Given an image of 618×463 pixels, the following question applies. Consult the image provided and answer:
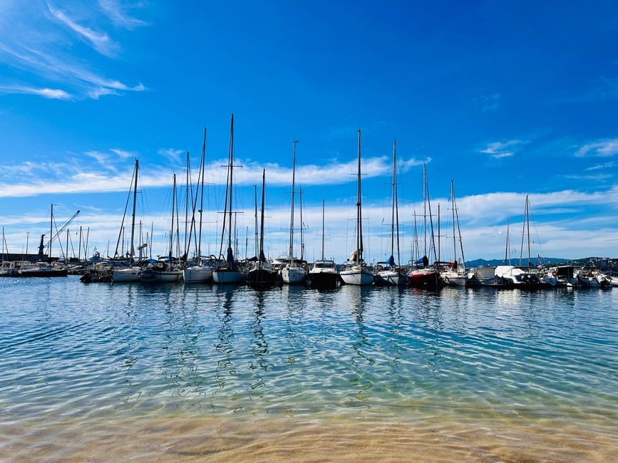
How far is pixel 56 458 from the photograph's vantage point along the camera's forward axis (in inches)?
234

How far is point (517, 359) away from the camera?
13375 mm

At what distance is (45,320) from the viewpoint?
2134cm

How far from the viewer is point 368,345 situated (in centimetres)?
1535

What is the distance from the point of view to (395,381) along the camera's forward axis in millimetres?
10586

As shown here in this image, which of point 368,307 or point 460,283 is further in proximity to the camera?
point 460,283

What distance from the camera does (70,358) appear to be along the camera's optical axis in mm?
12656

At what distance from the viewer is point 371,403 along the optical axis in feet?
29.0

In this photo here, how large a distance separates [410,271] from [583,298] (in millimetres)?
28927

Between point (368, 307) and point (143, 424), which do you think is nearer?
point (143, 424)

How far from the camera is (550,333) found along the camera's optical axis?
19328 millimetres

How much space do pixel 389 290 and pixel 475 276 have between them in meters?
21.8

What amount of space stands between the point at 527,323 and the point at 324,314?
11.8 metres

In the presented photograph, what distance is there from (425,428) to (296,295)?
31940 millimetres

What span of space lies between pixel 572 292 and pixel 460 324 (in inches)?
1630

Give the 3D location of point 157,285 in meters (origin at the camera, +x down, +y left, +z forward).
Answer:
(7.17, 20.22, 52.94)

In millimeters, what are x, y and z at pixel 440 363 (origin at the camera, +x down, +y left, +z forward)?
(4194, -4183, 12609)

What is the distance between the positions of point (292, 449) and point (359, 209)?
52.0 metres

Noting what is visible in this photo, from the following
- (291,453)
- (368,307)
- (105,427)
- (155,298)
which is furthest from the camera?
(155,298)

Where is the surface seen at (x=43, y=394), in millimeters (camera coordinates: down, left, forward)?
(3767, 6133, 9195)

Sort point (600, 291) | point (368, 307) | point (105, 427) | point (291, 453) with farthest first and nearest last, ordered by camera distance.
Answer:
point (600, 291)
point (368, 307)
point (105, 427)
point (291, 453)

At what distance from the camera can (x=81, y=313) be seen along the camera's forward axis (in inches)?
976

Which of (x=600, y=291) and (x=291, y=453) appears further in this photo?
(x=600, y=291)
